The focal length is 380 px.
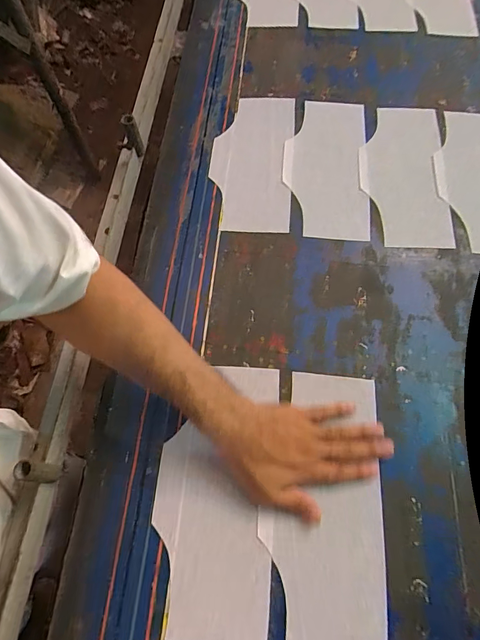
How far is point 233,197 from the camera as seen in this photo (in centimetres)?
60.6

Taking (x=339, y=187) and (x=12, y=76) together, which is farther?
(x=12, y=76)

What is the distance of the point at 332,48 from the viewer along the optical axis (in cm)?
74.2

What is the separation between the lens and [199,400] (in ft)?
1.284

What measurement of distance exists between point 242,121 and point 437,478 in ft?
2.017

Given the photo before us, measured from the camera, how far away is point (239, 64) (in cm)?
75.2

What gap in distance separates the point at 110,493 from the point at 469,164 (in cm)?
76.4

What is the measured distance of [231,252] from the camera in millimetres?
572

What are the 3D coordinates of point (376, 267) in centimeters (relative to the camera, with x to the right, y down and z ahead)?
(19.6, -7.5, 54.8)

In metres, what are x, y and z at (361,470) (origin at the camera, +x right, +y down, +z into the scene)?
(0.138, 0.171, 0.437)

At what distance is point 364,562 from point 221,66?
845mm

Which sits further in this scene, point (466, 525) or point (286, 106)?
point (286, 106)

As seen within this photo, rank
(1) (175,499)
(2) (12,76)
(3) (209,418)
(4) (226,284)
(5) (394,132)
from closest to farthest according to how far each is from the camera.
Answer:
(3) (209,418) → (1) (175,499) → (4) (226,284) → (5) (394,132) → (2) (12,76)

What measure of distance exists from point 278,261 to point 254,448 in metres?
0.273

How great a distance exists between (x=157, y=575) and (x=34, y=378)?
1170 millimetres

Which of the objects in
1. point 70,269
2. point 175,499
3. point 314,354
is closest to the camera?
point 70,269

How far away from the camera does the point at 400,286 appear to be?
53.1 cm

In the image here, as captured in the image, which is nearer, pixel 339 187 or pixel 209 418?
pixel 209 418

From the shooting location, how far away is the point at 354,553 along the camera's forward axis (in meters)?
0.408

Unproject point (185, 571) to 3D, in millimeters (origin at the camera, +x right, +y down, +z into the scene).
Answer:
(-58, 269, 416)

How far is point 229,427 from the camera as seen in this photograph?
0.401 meters

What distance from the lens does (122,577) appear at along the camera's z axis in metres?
0.422

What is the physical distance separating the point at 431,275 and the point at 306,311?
0.185 metres
